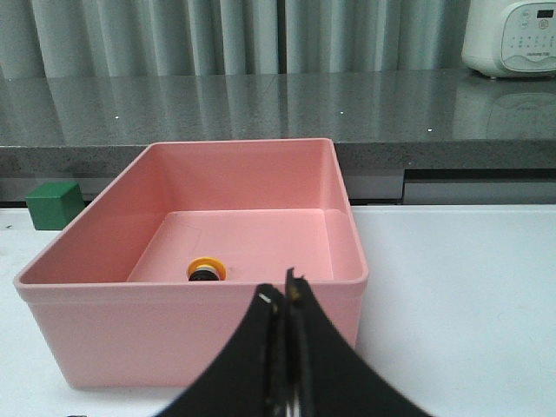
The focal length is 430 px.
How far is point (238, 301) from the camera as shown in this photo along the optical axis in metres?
0.29

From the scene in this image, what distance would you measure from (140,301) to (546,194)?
21.93 inches

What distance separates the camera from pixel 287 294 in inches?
4.09

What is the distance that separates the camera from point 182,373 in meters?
0.32

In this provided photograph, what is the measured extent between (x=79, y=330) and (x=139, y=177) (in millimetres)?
238

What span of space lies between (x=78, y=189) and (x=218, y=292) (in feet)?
1.31

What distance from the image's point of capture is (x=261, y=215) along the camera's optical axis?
0.59 metres

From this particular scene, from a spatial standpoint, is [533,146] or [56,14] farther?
[56,14]

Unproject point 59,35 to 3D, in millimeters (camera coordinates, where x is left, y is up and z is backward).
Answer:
(582, 440, -1164)

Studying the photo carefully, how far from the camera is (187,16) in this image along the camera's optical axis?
3.734ft

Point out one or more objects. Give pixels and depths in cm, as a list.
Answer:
- white appliance (514, 36): 85.4 cm
- pink bin (105, 330): 30.2 cm
- button (207, 268): 41.2 cm

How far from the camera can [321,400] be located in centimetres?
6.3

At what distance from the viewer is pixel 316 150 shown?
0.56 meters

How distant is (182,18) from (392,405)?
123.3cm

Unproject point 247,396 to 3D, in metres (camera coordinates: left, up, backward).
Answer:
(0.004, -0.030, -0.065)

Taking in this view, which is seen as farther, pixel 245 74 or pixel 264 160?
pixel 245 74

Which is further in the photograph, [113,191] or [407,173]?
[407,173]

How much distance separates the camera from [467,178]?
0.59 meters
